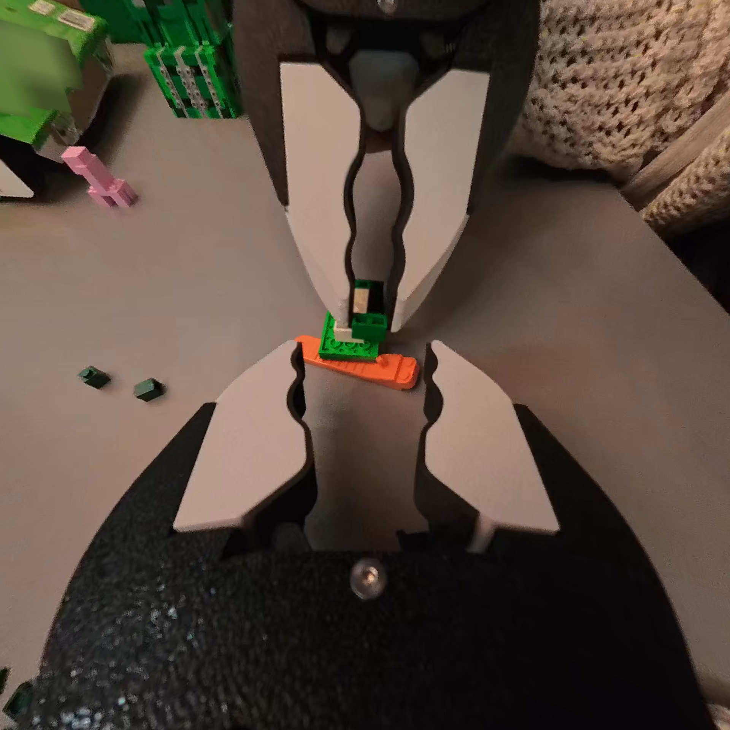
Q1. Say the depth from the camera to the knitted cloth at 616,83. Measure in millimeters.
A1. The knitted cloth at 616,83 sits 183 millimeters from the camera.

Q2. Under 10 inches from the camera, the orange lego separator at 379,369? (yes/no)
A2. yes

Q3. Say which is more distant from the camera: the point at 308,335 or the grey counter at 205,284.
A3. Between the point at 308,335 and the grey counter at 205,284, the more distant from the lens is the grey counter at 205,284.

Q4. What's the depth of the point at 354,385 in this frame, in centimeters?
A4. The estimated depth of the point at 354,385 from the camera is 17 centimeters.

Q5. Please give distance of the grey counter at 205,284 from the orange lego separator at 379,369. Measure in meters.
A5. Straight-line distance, the grey counter at 205,284 to the orange lego separator at 379,369: 0.14 meters.

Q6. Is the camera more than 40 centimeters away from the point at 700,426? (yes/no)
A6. no

